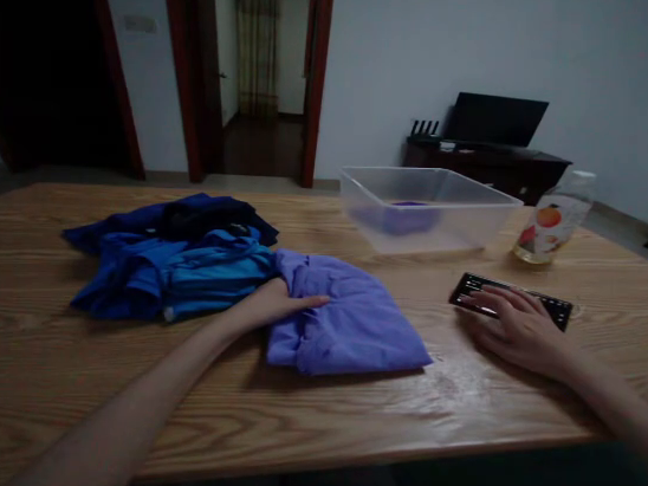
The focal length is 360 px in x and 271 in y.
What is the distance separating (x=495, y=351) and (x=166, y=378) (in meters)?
0.37

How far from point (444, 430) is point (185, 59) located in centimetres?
292.6

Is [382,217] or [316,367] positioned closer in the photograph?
[316,367]

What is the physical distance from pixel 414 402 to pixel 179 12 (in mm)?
2903

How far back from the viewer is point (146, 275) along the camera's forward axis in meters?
0.46

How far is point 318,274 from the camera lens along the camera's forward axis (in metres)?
0.52

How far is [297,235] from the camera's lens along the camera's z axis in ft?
2.40

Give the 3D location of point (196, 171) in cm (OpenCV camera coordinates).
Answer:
(-98.9, -73.3, 289.5)

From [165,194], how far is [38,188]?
0.32 m

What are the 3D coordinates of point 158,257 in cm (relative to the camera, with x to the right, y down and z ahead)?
(-20.8, 2.5, 47.1)

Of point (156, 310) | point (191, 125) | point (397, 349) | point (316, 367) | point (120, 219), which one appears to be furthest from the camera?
point (191, 125)

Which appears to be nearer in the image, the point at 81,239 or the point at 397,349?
the point at 397,349

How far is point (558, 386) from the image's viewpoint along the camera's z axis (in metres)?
0.41

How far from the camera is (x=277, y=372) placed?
1.340ft

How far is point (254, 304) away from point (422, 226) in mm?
512

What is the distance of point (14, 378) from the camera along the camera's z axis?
1.287 feet

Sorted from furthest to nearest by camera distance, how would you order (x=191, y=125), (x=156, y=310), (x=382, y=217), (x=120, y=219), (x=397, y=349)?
(x=191, y=125), (x=382, y=217), (x=120, y=219), (x=156, y=310), (x=397, y=349)

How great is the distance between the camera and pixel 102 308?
1.518 feet

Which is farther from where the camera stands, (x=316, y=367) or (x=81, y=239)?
(x=81, y=239)

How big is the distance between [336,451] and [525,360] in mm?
255

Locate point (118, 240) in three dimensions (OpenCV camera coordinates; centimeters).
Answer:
(-29.0, -0.4, 53.3)

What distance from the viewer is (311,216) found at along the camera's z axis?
2.700 ft

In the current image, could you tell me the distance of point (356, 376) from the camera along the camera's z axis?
1.355 ft
